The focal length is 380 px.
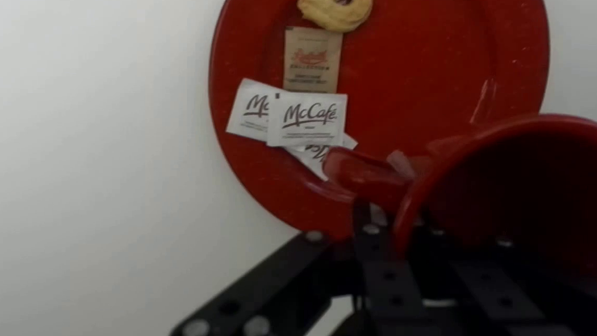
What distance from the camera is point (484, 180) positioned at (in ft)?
0.62

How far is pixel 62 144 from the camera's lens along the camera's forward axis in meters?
0.30

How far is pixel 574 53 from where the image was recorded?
1.011 feet

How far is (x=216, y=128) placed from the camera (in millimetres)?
294

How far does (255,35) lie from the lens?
0.917 feet

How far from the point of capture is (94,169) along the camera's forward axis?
313 mm

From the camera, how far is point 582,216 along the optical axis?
154mm

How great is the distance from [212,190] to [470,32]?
24.4 cm

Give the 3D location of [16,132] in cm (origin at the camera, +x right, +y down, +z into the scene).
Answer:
(-21.4, -2.7, 30.0)

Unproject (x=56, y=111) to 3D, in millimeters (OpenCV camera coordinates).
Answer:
(-182, -43, 296)

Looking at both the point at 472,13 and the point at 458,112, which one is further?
the point at 458,112

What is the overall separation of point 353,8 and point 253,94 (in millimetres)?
96

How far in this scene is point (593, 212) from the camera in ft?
0.49

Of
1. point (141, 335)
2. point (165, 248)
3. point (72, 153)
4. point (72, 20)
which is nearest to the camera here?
point (72, 20)

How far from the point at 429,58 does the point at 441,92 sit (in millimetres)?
30

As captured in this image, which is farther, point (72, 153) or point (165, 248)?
point (165, 248)

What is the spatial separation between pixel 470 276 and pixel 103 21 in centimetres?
29.1

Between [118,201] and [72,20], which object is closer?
[72,20]

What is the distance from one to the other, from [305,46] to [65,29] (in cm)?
17.2

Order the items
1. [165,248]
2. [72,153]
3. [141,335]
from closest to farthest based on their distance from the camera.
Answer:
[72,153]
[165,248]
[141,335]

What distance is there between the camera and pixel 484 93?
31.0 centimetres

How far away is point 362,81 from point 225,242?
183mm

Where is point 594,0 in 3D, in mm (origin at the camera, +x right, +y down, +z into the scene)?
(234, -132, 297)
